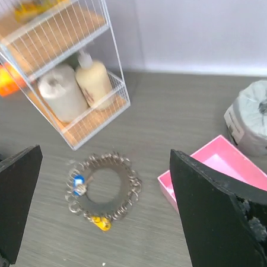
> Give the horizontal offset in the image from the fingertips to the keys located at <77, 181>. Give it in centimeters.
6.8 cm to the left
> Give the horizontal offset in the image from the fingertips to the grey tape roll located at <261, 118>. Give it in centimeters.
26.5 cm to the right
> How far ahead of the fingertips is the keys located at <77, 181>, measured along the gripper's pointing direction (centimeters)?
about 16.6 cm
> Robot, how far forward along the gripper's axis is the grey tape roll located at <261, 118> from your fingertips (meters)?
about 0.183 m
